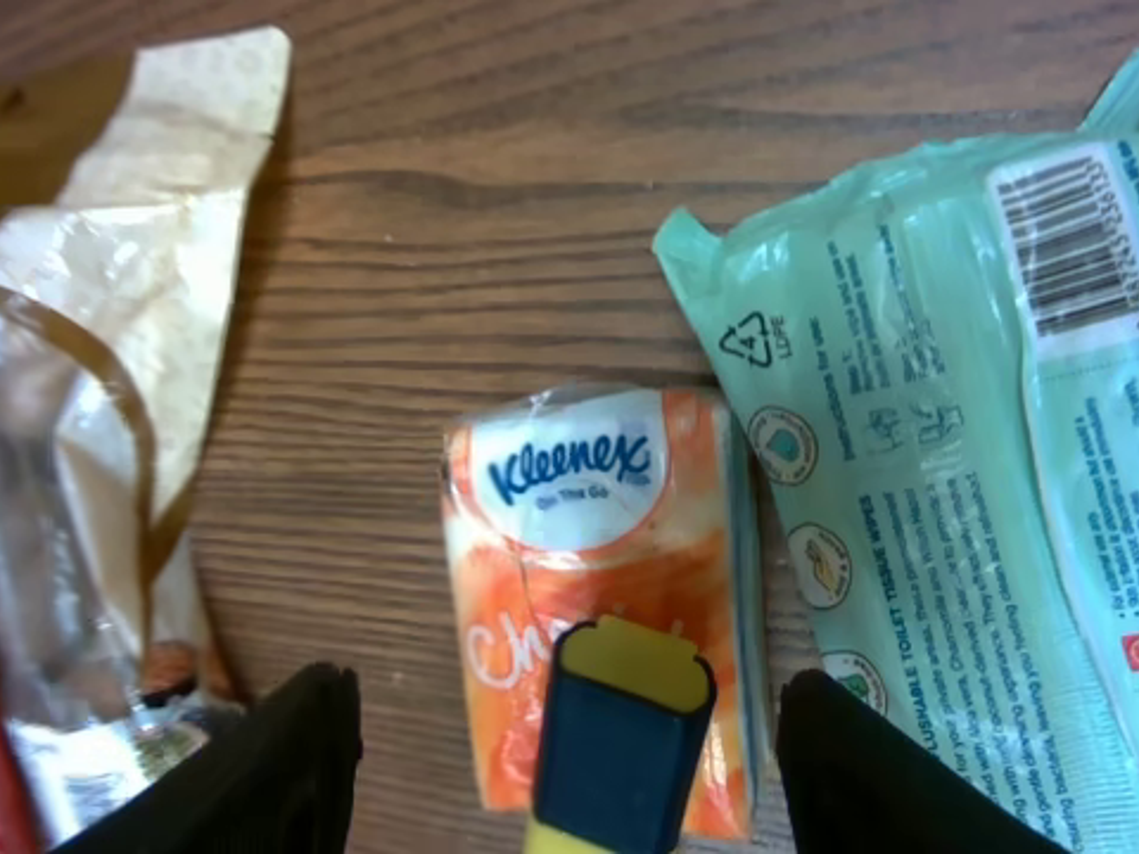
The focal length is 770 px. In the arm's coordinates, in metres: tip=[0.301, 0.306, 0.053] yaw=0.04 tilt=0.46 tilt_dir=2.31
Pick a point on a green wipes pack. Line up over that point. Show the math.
Green wipes pack: at (947, 316)
Going straight down, the gripper lands at: (614, 649)
Error right in the image ≈ 0.045 m
Error up in the image ≈ 0.049 m
Image right, in the arm's axes = (cos(yaw), sin(yaw)) = (cos(0.04), sin(0.04)) = (0.999, 0.040)
Image up, in the arm's axes = (-sin(yaw), cos(yaw)) = (-0.040, 0.999)
Move = error right * image right + error up * image up = 0.045 * (0.999, 0.040) + 0.049 * (-0.040, 0.999) = (0.043, 0.051) m
New position = tip + move = (0.301, 0.306) + (0.043, 0.051) = (0.344, 0.357) m
Distance to move = sqrt(0.043^2 + 0.051^2) = 0.067 m
Already lined up (within 0.02 m)? 0.067 >= 0.02, so no
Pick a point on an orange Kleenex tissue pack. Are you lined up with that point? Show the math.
Orange Kleenex tissue pack: at (599, 508)
Going straight down, the gripper lands at: (614, 649)
Error right in the image ≈ -0.007 m
Error up in the image ≈ 0.018 m
Image right, in the arm's axes = (cos(yaw), sin(yaw)) = (cos(0.04), sin(0.04)) = (0.999, 0.040)
Image up, in the arm's axes = (-sin(yaw), cos(yaw)) = (-0.040, 0.999)
Move = error right * image right + error up * image up = -0.007 * (0.999, 0.040) + 0.018 * (-0.040, 0.999) = (-0.008, 0.018) m
New position = tip + move = (0.301, 0.306) + (-0.008, 0.018) = (0.293, 0.324) m
Distance to move = sqrt((-0.008)^2 + 0.018^2) = 0.01970 m
Lined up (within 0.02 m)? 0.01970 < 0.02, so yes
